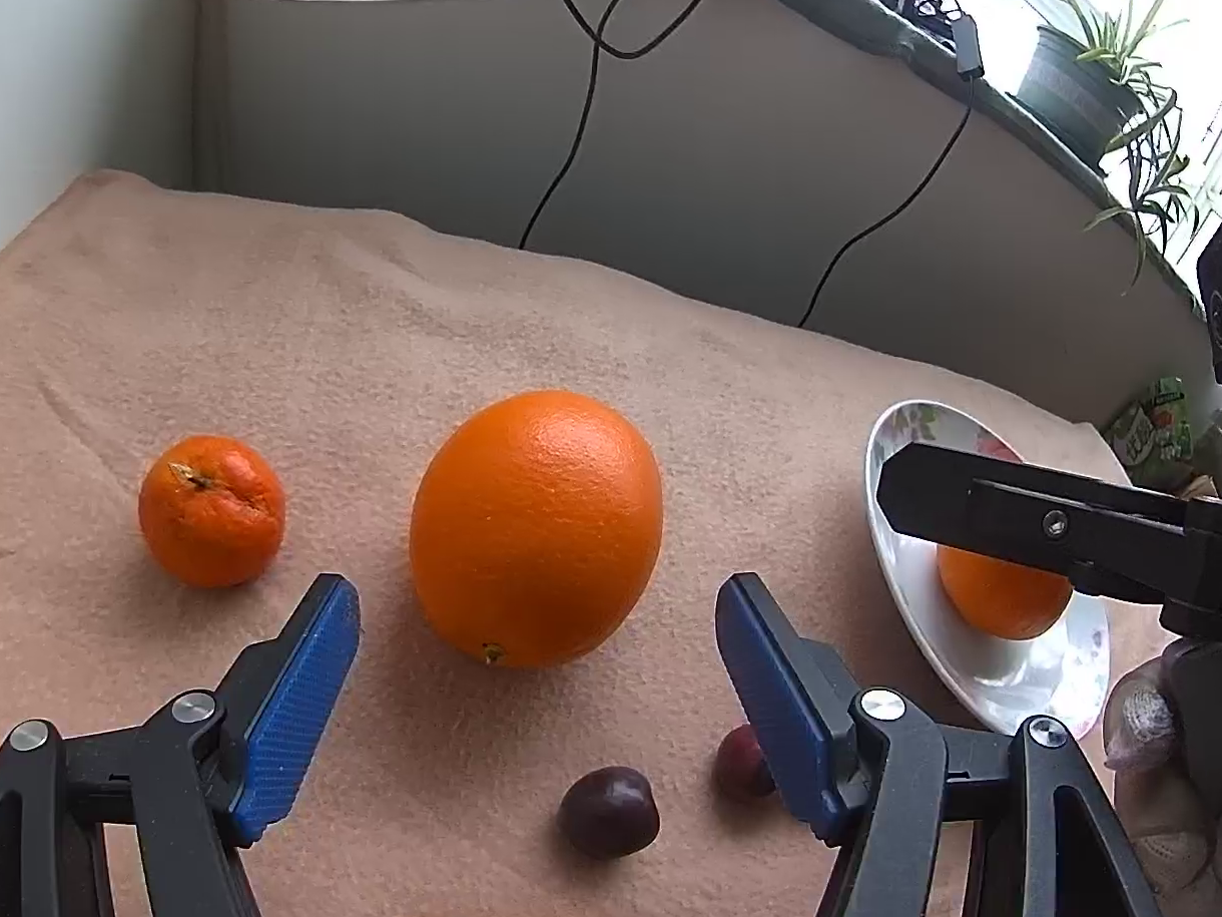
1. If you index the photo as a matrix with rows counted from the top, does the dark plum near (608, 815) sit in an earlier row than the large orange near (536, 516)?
no
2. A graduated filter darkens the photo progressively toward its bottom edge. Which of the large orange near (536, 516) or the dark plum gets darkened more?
the dark plum
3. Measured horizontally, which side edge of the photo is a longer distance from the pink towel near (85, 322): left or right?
right
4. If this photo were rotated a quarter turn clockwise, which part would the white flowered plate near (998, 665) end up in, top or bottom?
bottom
